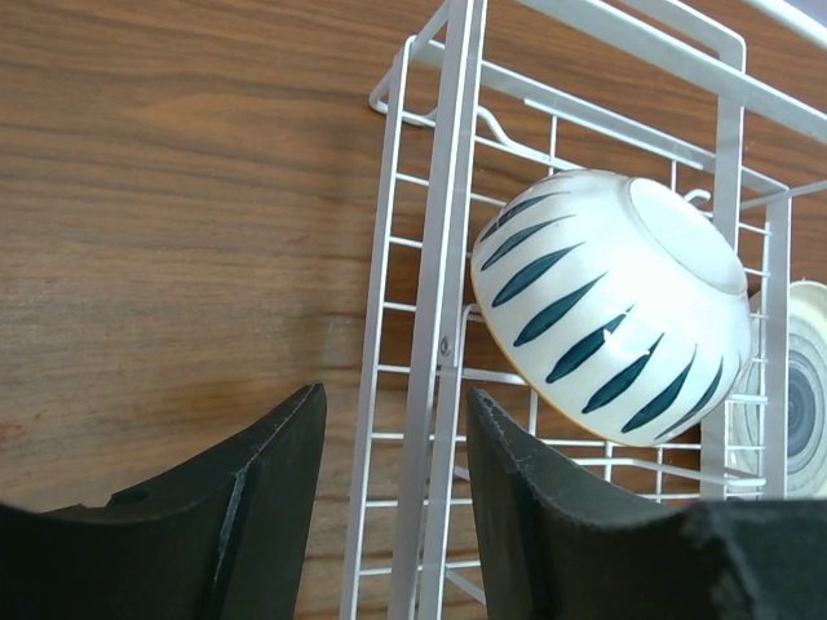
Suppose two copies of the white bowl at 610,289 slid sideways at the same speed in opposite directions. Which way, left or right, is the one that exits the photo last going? Left.
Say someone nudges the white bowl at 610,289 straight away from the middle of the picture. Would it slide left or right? Right.
